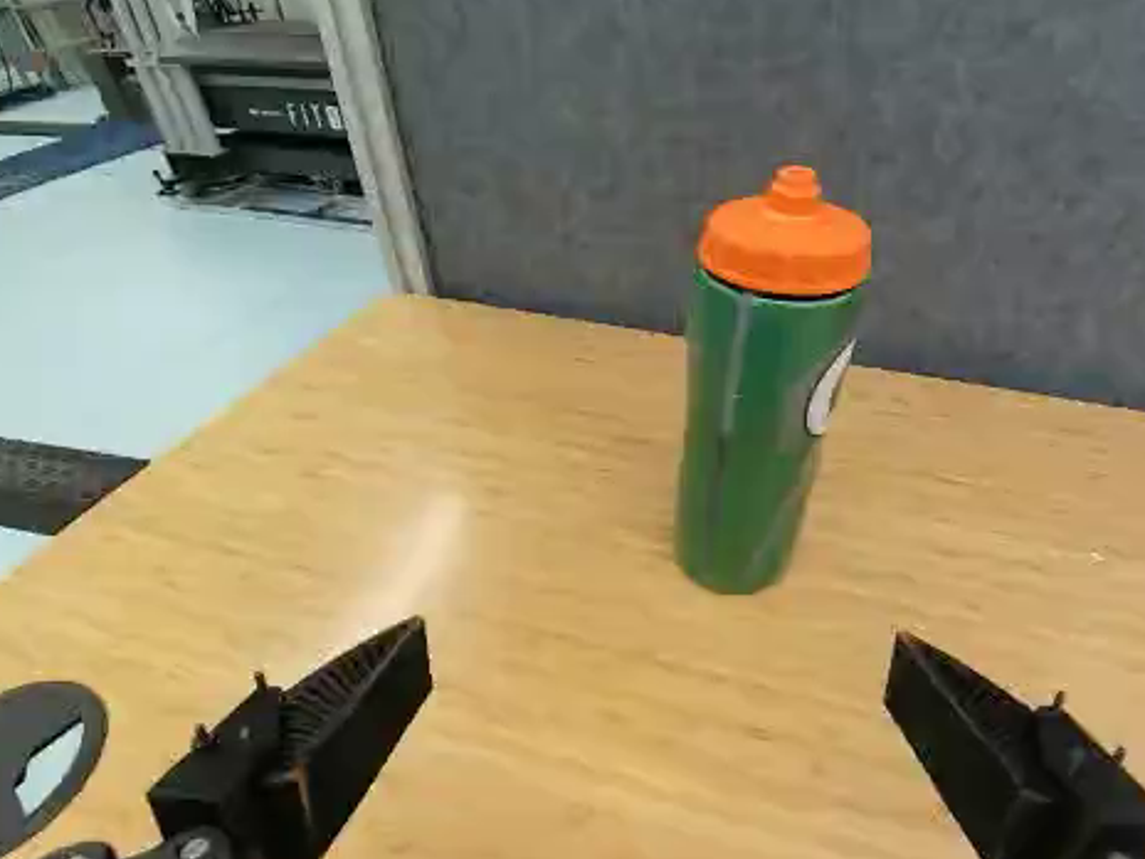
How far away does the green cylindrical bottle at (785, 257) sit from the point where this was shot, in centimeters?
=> 21.9cm.
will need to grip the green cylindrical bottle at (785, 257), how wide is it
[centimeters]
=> 6.6cm.
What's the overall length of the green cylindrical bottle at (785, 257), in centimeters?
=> 21.7cm.
